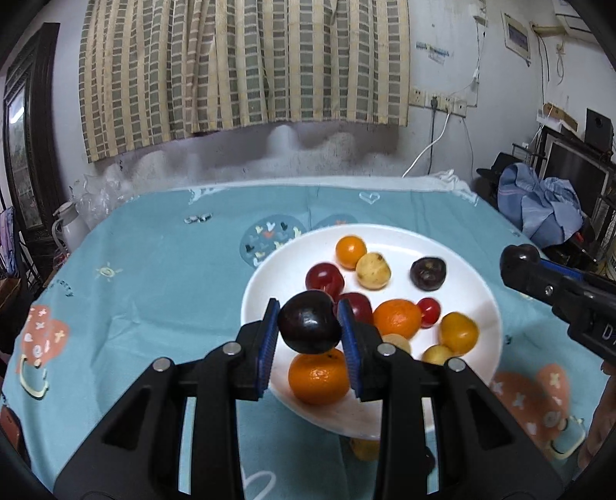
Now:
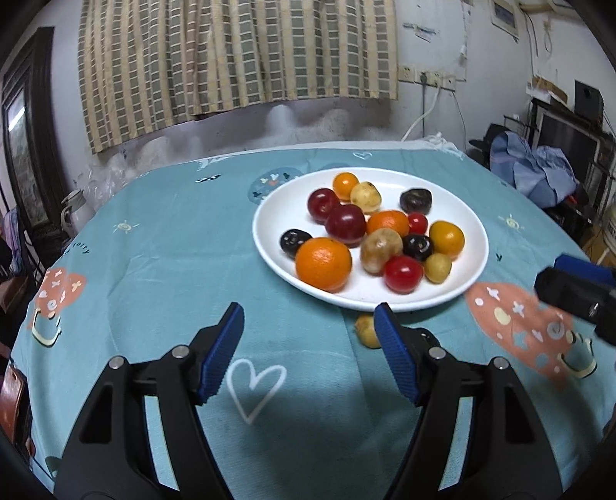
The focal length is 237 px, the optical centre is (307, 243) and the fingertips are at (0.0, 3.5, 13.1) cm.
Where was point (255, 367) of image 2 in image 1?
[245, 471]
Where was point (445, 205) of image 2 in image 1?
[458, 277]
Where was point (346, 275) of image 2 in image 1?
[345, 394]
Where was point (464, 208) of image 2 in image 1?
[479, 284]
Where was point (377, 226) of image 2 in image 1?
[385, 322]
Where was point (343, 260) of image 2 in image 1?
[343, 380]
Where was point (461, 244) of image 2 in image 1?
[474, 342]
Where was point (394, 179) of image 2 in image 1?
[405, 242]
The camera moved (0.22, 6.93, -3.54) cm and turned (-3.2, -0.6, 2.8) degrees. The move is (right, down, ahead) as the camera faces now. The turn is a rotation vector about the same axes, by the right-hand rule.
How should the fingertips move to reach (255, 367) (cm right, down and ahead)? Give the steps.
Match in image 1: (245, 471)
Lens distortion: too large to triangulate
Depth ≈ 15.0 cm
Right of the camera ≈ -3.7 cm
Down from the camera ≈ 8.9 cm
From the fingertips = (right, down, depth) − fingertips = (-3.7, 8.9, 15.0) − (0.0, 3.5, 13.1) = (-3.7, 5.4, 1.9) cm
Between the fingers? no
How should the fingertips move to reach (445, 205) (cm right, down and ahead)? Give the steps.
Match in image 1: (458, 277)
Lens distortion: too large to triangulate
Depth ≈ 27.5 cm
Right of the camera ≈ 18.3 cm
Down from the camera ≈ -5.2 cm
From the fingertips = (right, down, depth) − fingertips = (18.3, -5.2, 27.5) − (0.0, 3.5, 13.1) = (18.3, -8.7, 14.4) cm
Between the fingers? no
